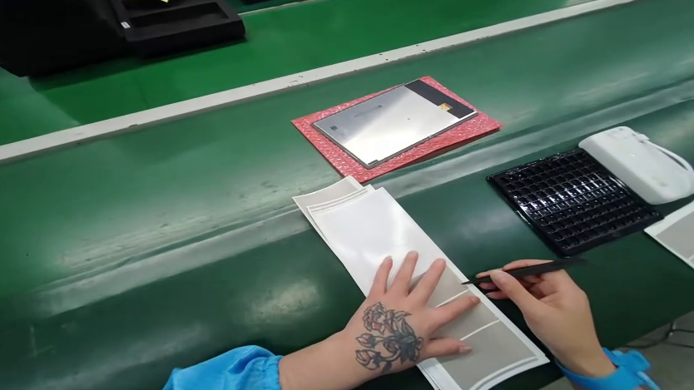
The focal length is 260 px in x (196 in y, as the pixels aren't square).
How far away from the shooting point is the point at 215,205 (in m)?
0.357

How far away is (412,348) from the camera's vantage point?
220 millimetres

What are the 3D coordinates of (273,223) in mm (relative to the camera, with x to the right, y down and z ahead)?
(-97, 50, 335)

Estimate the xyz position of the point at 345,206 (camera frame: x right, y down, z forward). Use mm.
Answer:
(-2, 20, 325)

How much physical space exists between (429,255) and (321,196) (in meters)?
0.164

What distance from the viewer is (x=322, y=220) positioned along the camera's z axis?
1.025 feet

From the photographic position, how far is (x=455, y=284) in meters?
0.296

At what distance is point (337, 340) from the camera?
0.225m

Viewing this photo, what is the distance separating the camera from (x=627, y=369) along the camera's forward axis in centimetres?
21.6

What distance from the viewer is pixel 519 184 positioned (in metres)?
0.365

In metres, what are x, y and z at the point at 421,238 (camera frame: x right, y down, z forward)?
(0.091, 0.071, 0.313)

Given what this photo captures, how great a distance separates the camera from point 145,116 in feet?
1.450

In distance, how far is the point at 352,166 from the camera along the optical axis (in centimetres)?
38.4

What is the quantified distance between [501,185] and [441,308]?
0.229 metres

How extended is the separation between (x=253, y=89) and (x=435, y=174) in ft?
1.223

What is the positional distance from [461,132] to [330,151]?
20.9cm

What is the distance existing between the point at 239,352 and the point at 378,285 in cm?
16.1
